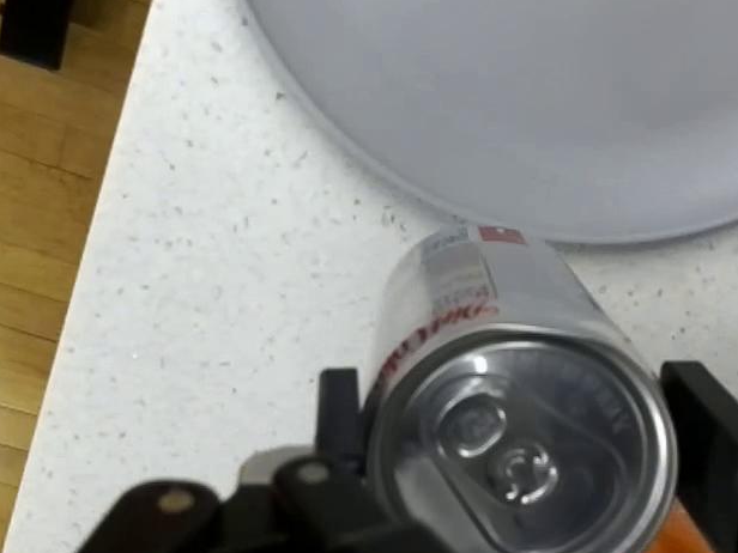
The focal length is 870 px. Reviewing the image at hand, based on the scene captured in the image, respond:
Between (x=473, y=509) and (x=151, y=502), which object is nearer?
(x=151, y=502)

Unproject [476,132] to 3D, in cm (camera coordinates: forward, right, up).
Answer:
(29.7, 3.6, 4.8)

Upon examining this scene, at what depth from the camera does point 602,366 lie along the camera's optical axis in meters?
0.15

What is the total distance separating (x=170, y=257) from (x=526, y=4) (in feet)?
0.48

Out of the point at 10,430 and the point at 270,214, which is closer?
the point at 270,214

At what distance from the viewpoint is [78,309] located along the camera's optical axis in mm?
308

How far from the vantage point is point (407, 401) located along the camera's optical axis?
0.511 feet

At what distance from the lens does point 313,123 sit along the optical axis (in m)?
0.30

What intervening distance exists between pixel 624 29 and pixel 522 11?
0.04m

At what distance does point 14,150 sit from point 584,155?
38.85 inches

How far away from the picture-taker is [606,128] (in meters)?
0.30

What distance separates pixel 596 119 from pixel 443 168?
55 mm

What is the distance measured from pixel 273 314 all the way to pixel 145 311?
45 mm

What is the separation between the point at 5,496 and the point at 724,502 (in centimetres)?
129.9

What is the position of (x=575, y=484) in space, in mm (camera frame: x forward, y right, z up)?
(156, 37, -37)

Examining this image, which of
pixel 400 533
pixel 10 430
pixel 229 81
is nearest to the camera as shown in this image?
pixel 400 533

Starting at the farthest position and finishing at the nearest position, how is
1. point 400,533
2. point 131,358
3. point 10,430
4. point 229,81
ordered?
point 10,430
point 131,358
point 229,81
point 400,533

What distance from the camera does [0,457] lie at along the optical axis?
1.24 metres

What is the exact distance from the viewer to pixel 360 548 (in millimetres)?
96

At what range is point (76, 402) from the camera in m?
0.32

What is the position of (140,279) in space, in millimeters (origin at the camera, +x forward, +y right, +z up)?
(306, -80, -1)

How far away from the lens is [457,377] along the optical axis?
0.15 m
